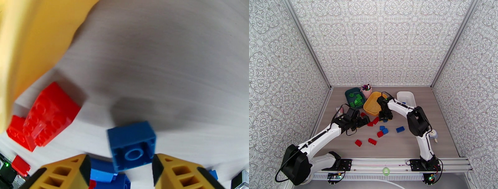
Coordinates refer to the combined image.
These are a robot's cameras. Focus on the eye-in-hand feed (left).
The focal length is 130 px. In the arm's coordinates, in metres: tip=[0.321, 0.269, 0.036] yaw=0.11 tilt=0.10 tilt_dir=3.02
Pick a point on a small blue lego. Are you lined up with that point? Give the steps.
Small blue lego: at (132, 146)
Going straight down, the gripper lands at: (126, 159)
Gap right in the image ≈ 0.005 m
Gap up in the image ≈ 0.014 m
Image right, in the arm's axes = (cos(yaw), sin(yaw)) = (cos(0.11), sin(0.11)) = (0.994, 0.110)
Image up, in the arm's axes = (-sin(yaw), cos(yaw)) = (-0.110, 0.994)
Move = gap right × image right + gap up × image up = 0.005 × (0.994, 0.110) + 0.014 × (-0.110, 0.994) = (0.003, 0.014) m
Target = tip + move = (0.321, 0.269) + (0.003, 0.014) = (0.324, 0.283) m
Length of the move = √(0.003² + 0.014²) = 0.014 m
Lined up (within 0.02 m)? 0.014 < 0.02, so yes
